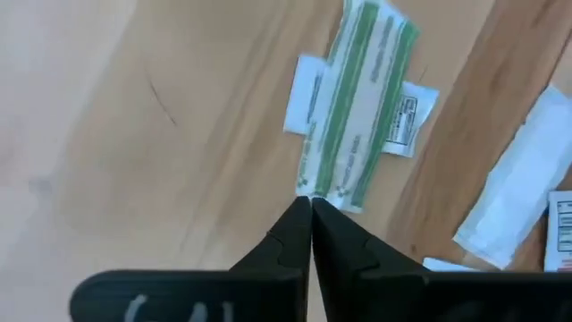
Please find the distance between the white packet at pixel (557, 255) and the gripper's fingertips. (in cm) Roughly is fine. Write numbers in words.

Thirteen centimetres

